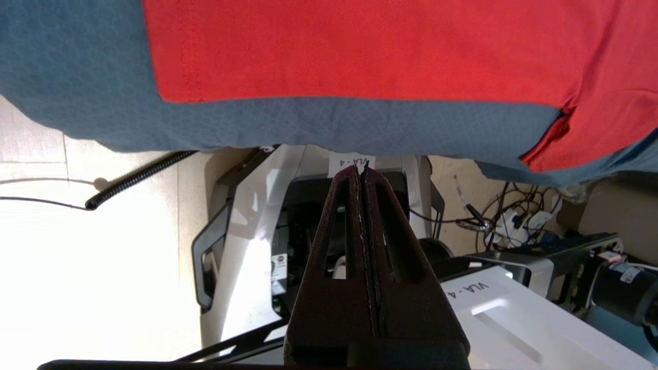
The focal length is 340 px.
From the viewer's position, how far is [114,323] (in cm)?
80.7

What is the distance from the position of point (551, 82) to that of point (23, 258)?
36.95 inches

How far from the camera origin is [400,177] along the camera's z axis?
69.9 cm

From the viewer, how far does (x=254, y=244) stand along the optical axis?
24.03 inches

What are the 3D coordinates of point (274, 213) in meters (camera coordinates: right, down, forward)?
(-0.097, 0.042, 0.599)

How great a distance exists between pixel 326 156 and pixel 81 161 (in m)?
0.491

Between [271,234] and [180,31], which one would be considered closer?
[180,31]

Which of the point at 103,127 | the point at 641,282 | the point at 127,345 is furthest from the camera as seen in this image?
the point at 127,345

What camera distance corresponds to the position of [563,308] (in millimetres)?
555

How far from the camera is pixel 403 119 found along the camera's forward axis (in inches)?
10.73

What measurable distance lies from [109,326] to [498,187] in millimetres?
1280

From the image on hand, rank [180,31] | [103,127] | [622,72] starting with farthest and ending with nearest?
1. [622,72]
2. [103,127]
3. [180,31]

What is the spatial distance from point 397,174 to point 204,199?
0.450 meters

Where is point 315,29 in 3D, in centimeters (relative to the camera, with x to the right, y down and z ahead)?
(-0.7, -9.1, 18.8)

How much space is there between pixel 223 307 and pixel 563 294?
60.0 centimetres

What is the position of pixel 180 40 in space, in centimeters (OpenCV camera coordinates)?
(-7.3, -7.4, 16.4)

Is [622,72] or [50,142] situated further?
[50,142]

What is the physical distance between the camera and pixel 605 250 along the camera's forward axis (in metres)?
0.555

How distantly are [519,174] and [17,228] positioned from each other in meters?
0.940

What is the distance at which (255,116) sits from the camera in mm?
226

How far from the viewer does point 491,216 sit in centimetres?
125.4

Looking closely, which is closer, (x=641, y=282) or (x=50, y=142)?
(x=641, y=282)

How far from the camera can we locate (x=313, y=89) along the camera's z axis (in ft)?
0.678
